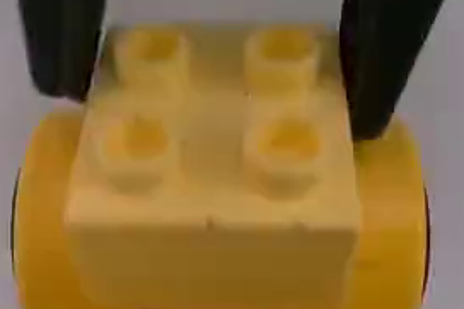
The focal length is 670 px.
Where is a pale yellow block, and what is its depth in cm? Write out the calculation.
Pixel: (214, 204)
Opposite edges: (73, 167), (354, 172)
Size in the image = √((354 − 73)² + (172 − 167)²) = 281 px
True size ≈ 3.1 cm
Depth = focal length × true size ÷ size in the image = 670 × 3.1 ÷ 281 = 7.4 cm
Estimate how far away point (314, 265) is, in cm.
7.4
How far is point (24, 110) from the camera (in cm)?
13.5
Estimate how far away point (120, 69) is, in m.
0.08
